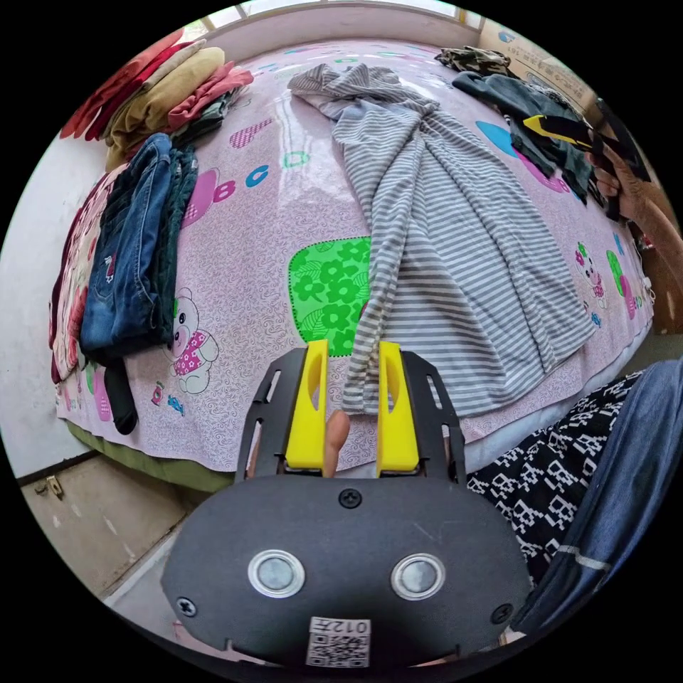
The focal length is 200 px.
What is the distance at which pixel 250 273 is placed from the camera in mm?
219

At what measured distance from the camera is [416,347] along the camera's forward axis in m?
0.202

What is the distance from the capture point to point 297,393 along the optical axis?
0.283 feet

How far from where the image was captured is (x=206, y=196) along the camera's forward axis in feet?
0.778

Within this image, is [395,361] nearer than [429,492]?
No

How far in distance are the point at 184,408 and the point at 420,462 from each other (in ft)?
1.028

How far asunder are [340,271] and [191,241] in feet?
0.828

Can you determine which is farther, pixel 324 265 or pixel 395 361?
pixel 324 265

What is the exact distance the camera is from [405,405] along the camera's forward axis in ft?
0.267

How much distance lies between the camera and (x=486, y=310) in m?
0.197

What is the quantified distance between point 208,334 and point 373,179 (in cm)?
29.9

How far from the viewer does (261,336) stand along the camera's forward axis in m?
0.214

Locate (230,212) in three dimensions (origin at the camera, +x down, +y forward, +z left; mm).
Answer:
(-200, 231, 167)

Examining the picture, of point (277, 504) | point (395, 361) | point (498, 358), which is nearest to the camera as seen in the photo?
point (277, 504)

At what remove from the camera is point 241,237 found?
0.741 ft

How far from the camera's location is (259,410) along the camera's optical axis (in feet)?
0.258

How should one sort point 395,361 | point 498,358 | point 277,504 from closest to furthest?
point 277,504 < point 395,361 < point 498,358

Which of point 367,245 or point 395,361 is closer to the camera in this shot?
point 395,361

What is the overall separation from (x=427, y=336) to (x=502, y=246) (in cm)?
16.6

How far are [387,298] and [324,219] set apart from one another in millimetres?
125

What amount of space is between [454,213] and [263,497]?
1.036 ft

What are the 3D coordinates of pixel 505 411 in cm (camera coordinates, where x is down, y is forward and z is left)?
(8.0, 19.4, -20.2)

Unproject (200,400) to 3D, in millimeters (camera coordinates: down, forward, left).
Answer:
(71, 221, 188)
